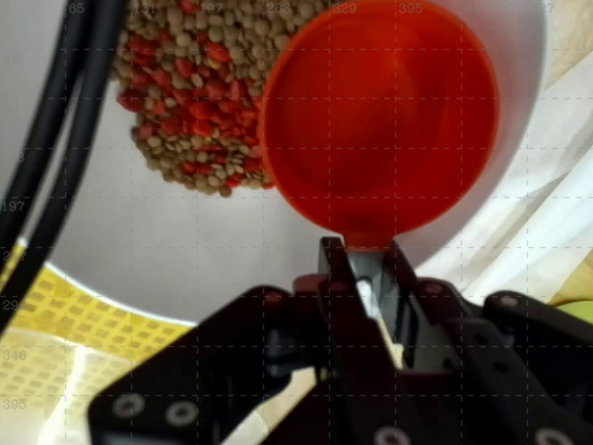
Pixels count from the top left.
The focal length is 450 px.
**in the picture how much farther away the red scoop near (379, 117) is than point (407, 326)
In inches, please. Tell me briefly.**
My estimate is 2.1in.

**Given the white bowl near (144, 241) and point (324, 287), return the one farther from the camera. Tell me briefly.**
It's the white bowl near (144, 241).

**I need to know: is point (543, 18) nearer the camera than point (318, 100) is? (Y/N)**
Y

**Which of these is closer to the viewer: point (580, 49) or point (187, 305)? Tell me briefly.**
It looks like point (187, 305) is nearer.

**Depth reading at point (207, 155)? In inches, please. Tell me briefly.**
Somewhere near 7.4in.

